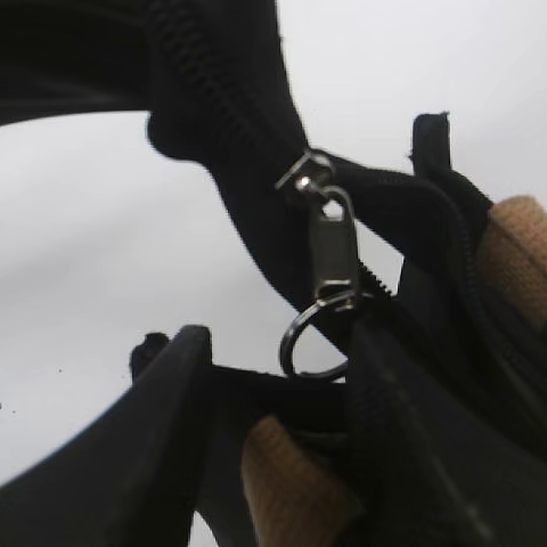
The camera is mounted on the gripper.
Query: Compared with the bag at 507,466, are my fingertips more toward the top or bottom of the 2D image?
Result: top
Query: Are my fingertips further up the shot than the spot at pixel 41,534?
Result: yes
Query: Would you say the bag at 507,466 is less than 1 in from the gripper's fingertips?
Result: no
